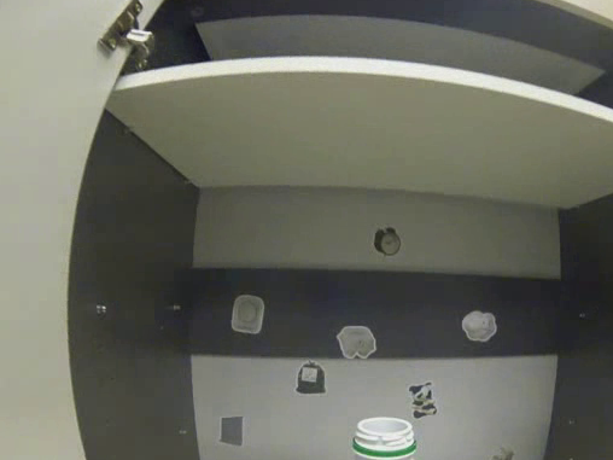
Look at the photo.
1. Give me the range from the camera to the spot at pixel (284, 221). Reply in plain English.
From the lens, the spot at pixel (284, 221) is about 48.0 cm away.
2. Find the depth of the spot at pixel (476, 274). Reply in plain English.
In this image, the depth of the spot at pixel (476, 274) is roughly 45.8 cm.
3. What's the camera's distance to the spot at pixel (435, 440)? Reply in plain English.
The range from the camera to the spot at pixel (435, 440) is 40.2 cm.
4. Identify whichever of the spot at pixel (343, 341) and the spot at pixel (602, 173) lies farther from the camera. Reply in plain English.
For the spot at pixel (343, 341) versus the spot at pixel (602, 173), the deeper object is the spot at pixel (343, 341).
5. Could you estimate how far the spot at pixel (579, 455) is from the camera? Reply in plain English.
The spot at pixel (579, 455) lies at roughly 31.1 cm from the camera.
